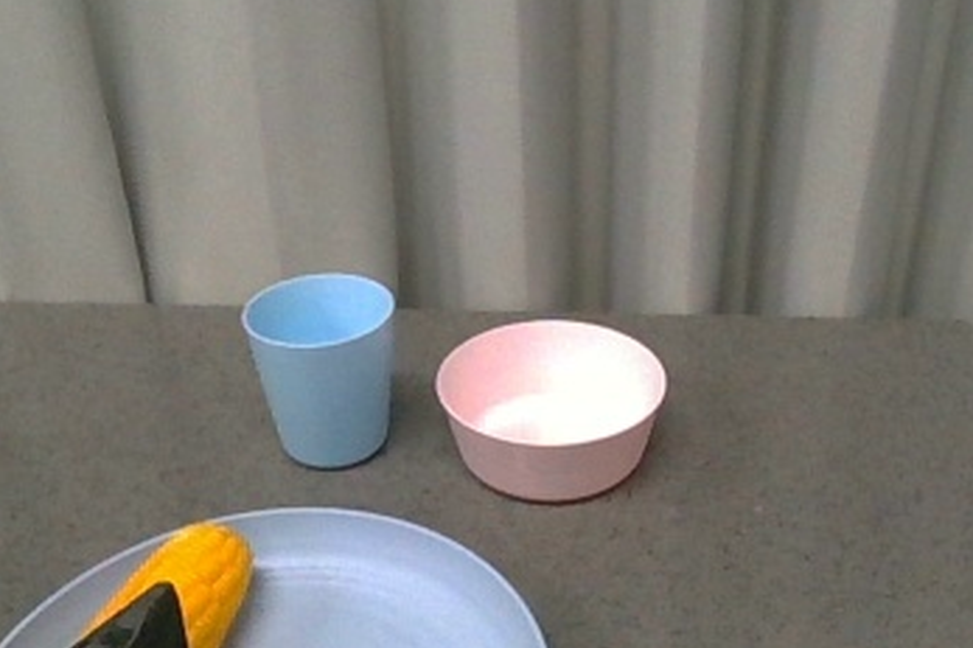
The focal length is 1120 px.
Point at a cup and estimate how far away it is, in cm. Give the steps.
Position in the image: (346, 388)
Edges: (318, 276), (318, 467)
Apparent size = 467 - 276 = 191 px
Actual size: about 10.4 cm
Distance = focal length * actual size / apparent size = 1120 * 10.4 / 191 = 61.0 cm
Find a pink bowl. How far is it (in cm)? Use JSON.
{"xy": [550, 402], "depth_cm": 63.6}
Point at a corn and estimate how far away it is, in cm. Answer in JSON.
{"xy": [203, 559], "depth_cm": 46.9}
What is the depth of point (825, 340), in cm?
70.7
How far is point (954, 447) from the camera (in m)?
0.600
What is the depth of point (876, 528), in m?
0.540
